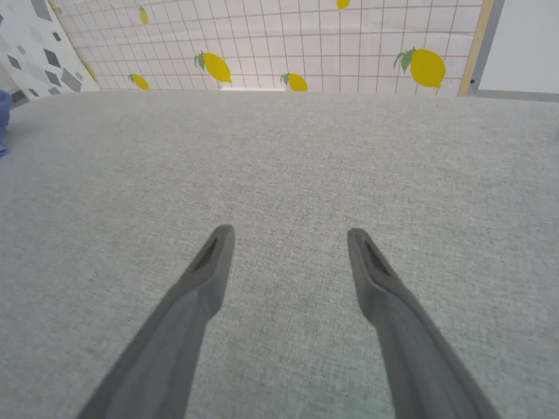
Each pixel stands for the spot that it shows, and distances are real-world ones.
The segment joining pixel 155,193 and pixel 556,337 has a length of 23 cm.
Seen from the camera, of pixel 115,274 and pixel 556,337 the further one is pixel 115,274.
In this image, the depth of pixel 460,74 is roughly 65 cm.
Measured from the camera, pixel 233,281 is 15 cm away.
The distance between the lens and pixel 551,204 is 15 cm.
